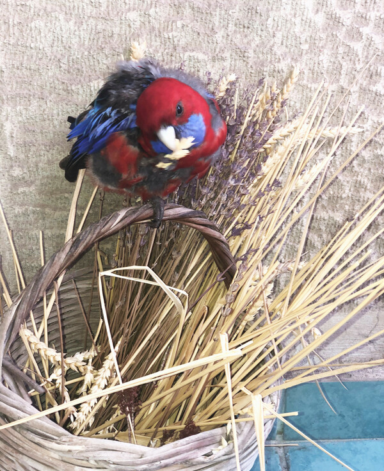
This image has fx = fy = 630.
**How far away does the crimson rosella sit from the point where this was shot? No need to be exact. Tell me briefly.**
49cm.

